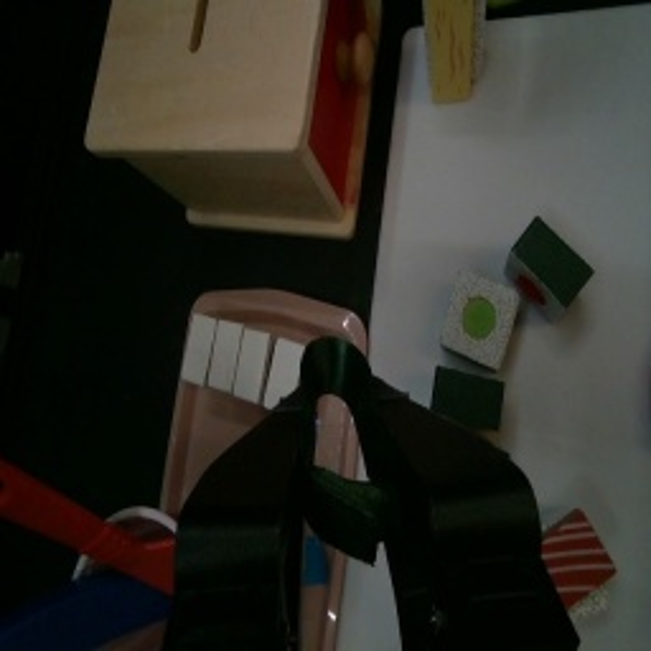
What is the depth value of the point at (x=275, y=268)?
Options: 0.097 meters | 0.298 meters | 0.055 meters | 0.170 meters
0.298 meters
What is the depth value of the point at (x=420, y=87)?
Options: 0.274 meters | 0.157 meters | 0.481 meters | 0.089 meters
0.274 meters
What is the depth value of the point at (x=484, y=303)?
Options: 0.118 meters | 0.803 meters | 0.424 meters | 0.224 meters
0.224 meters
